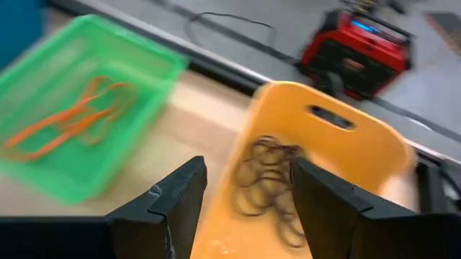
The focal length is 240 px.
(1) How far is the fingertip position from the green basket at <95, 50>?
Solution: About 0.228 m
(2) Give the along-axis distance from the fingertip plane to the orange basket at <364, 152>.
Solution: About 0.105 m
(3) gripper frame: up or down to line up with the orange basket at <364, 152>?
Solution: Down
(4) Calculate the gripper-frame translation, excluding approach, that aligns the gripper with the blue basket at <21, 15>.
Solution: 0.220 m left; 0.079 m up
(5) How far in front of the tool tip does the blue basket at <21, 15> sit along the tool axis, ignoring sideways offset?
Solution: About 0.163 m
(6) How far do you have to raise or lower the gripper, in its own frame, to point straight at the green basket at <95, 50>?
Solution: 0.046 m up
